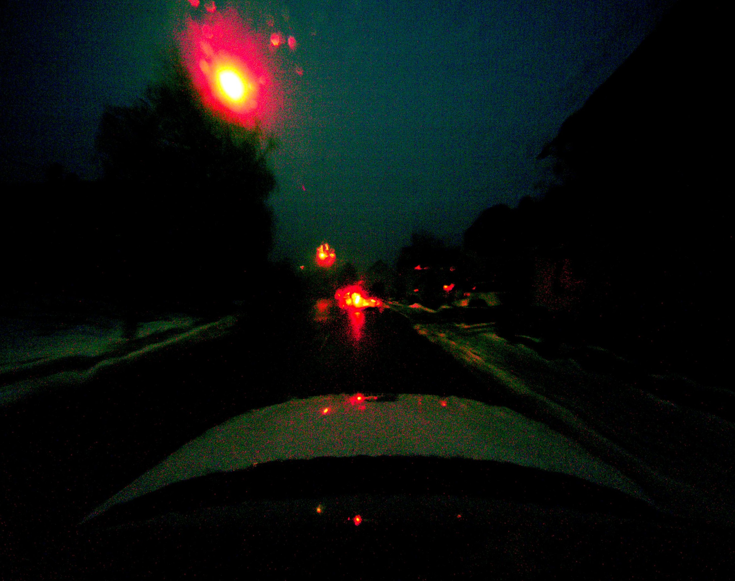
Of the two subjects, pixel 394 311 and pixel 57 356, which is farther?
pixel 394 311

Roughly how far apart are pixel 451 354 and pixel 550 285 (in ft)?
26.4

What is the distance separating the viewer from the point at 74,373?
187 inches

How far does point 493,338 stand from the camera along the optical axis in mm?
8052

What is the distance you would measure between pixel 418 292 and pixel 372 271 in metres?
33.0

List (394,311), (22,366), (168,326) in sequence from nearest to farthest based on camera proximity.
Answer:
1. (22,366)
2. (168,326)
3. (394,311)

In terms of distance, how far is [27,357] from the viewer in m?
5.28

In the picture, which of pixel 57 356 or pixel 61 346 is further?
pixel 61 346

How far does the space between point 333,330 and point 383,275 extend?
6316cm

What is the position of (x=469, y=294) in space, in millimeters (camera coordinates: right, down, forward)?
(4536, 234, 12860)

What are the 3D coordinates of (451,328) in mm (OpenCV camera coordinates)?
(3174, 1577, 11087)

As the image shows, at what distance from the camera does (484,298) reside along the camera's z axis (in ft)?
41.6

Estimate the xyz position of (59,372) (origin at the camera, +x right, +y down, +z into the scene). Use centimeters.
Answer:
(-559, 147, 490)

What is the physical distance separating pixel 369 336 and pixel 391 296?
26.7 m

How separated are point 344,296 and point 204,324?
24.4 meters

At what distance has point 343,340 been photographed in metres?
8.47

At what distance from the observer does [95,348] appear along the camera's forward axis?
21.4ft

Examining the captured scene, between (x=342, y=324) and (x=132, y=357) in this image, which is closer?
(x=132, y=357)

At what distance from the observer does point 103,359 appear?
5829mm

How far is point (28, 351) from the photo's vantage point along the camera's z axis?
562 centimetres

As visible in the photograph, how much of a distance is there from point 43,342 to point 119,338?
53.3 inches

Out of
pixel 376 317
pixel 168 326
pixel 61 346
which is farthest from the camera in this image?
pixel 376 317

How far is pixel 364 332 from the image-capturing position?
9.83m
